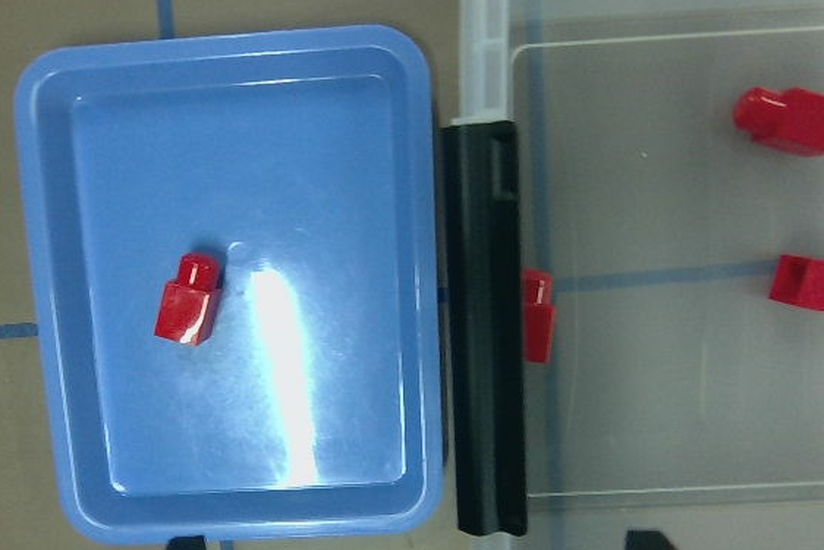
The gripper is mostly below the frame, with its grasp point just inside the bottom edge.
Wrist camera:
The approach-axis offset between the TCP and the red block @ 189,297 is 28.1 centimetres.
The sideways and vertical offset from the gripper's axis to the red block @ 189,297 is 12.3 centimetres to the left and 3.0 centimetres up.
